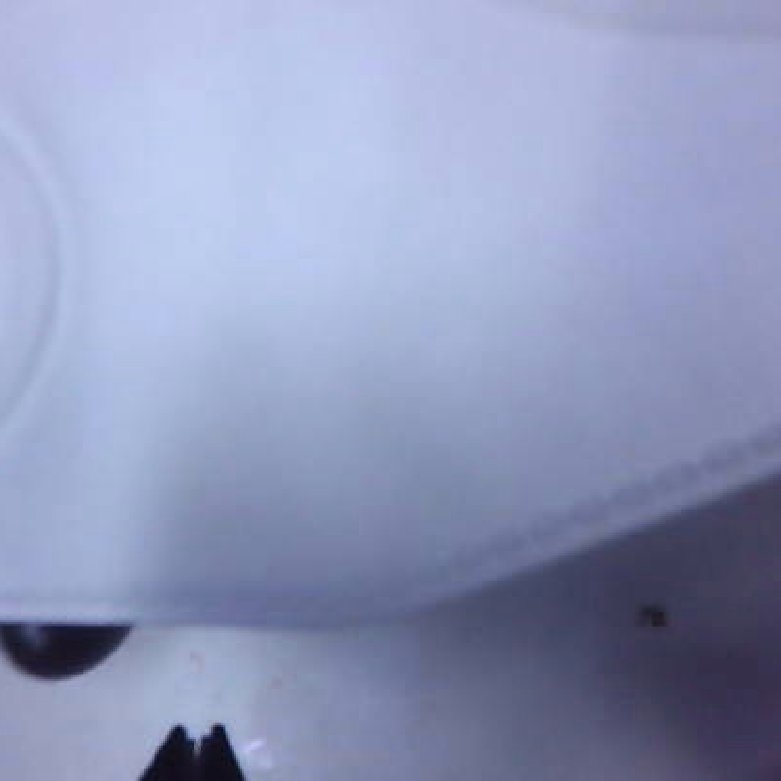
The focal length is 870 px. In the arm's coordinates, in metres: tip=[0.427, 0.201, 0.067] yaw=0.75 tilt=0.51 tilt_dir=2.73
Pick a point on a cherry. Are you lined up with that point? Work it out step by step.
Cherry: at (60, 645)
Going straight down, the gripper lands at: (263, 637)
Offset right in the image ≈ -0.022 m
Offset up in the image ≈ 0.004 m
Image right, in the arm's axes = (cos(yaw), sin(yaw)) = (cos(0.75), sin(0.75)) = (0.732, 0.682)
Image up, in the arm's axes = (-sin(yaw), cos(yaw)) = (-0.682, 0.732)
Move = offset right × image right + offset up × image up = -0.022 × (0.732, 0.682) + 0.004 × (-0.682, 0.732) = (-0.019, -0.012) m
Goal = tip + move = (0.427, 0.201) + (-0.019, -0.012) = (0.408, 0.189) m
Distance to move = √((-0.019)² + (-0.012)²) = 0.022 m
Lined up (within 0.02 m)? 0.022 ≥ 0.02, so no
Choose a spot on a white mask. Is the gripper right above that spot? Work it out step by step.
White mask: at (286, 304)
Going straight down, the gripper lands at: (263, 637)
Offset right in the image ≈ 0.003 m
Offset up in the image ≈ 0.048 m
Image right, in the arm's axes = (cos(yaw), sin(yaw)) = (cos(0.75), sin(0.75)) = (0.732, 0.682)
Image up, in the arm's axes = (-sin(yaw), cos(yaw)) = (-0.682, 0.732)
Move = offset right × image right + offset up × image up = 0.003 × (0.732, 0.682) + 0.048 × (-0.682, 0.732) = (-0.031, 0.037) m
Goal = tip + move = (0.427, 0.201) + (-0.031, 0.037) = (0.396, 0.238) m
Distance to move = √((-0.031)² + 0.037²) = 0.048 m
Lined up (within 0.02 m)? 0.048 ≥ 0.02, so no
